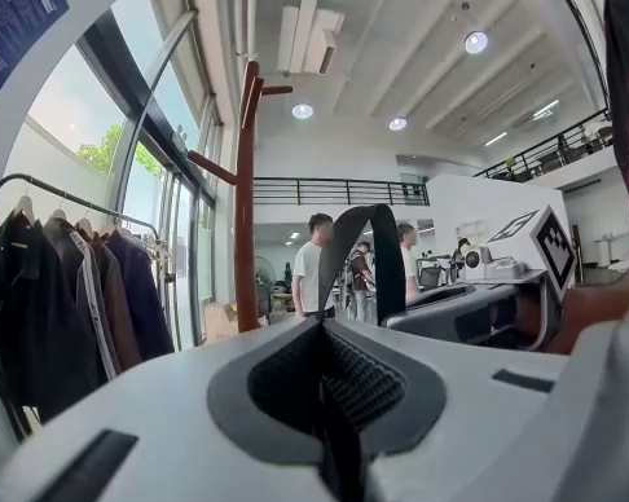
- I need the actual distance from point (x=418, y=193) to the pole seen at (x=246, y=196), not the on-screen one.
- 675 cm.
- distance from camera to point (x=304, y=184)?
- 510 cm.
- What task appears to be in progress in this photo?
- The specific task cannot be determined with certainty from this photo alone.
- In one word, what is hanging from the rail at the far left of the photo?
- Clothes
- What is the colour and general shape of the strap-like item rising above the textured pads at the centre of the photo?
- It is a black band that forms a tall loop.
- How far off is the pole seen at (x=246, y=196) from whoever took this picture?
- 29 cm.
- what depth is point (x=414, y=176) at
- 576 cm.
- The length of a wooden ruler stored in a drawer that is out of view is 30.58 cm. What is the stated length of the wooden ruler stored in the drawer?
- The stated length of the wooden ruler is 30.58 cm.
